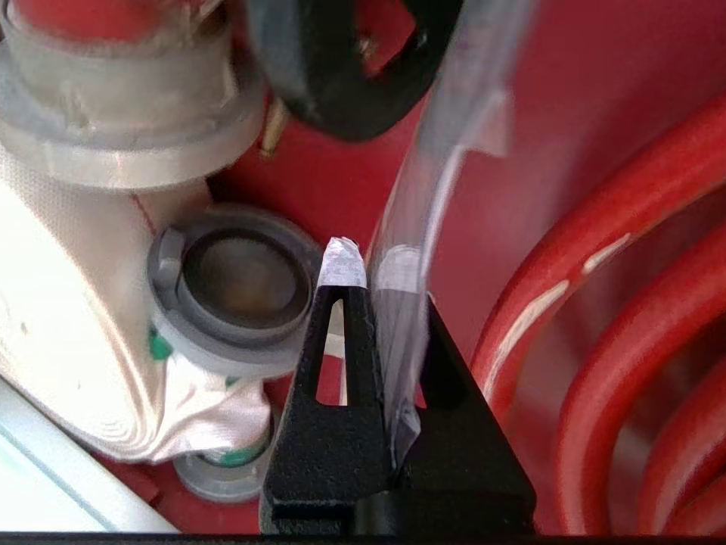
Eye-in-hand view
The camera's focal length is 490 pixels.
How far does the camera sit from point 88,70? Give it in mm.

145 mm

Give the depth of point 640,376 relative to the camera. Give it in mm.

170 mm

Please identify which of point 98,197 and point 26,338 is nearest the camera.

point 98,197

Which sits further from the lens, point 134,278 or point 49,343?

point 49,343

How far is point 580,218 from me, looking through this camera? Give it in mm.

164 mm

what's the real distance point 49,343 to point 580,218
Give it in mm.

298 mm

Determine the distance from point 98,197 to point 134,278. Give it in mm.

42 mm

